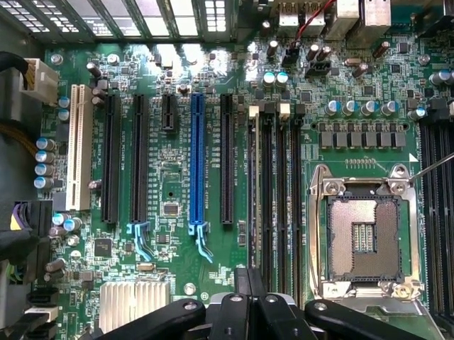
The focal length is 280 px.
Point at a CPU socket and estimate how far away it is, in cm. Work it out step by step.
Pixel: (365, 237)
Edges: (364, 178), (365, 297)
Span in pixels = √((365 - 364)² + (297 - 178)²) = 119 px
True span ≈ 8.1 cm
Distance from the camera = focal length · true span / span in pixels = 280 · 8.1 / 119 = 19.1 cm
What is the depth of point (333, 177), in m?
0.196
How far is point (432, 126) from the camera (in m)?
0.195
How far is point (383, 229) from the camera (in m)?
0.194
